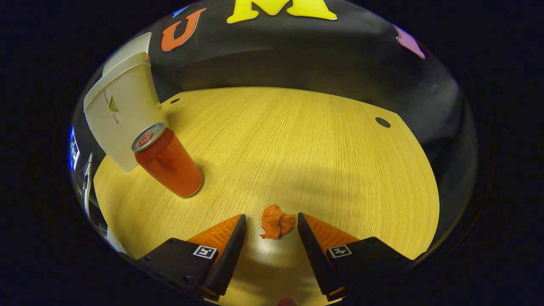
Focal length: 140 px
Prompt: From the camera's point of view, is pixel column 308, row 157 more than 30 cm away?
A: Yes B: No
Response: B

Prompt: Please estimate how far pixel column 327, row 123 lies from pixel column 312, row 173.
A: 10.9 cm B: 15.9 cm
Response: B

Prompt: Using depth, how far is pixel column 168, row 202 from pixel column 211, row 144?
A: 7.0 cm B: 15.0 cm C: 3.3 cm D: 1.5 cm
Response: B

Prompt: Depth of pixel column 212, row 68 from the viewer?
A: 174.2 cm B: 106.1 cm C: 64.6 cm D: 39.3 cm
Response: D

Prompt: what depth is pixel column 211, row 144 at
A: 24.6 cm B: 14.4 cm C: 42.1 cm
Response: A

Prompt: Straight-line distance, pixel column 308, row 157 to pixel column 157, row 143?
A: 21.3 cm B: 11.9 cm
Response: A

Prompt: Say which is nearer to the lens: pixel column 327, row 123 or pixel column 168, row 202.
A: pixel column 168, row 202 B: pixel column 327, row 123
Response: A

Prompt: Judging by depth only, is pixel column 157, row 143 nearer to the viewer than pixel column 312, row 173?
A: No B: Yes
Response: B

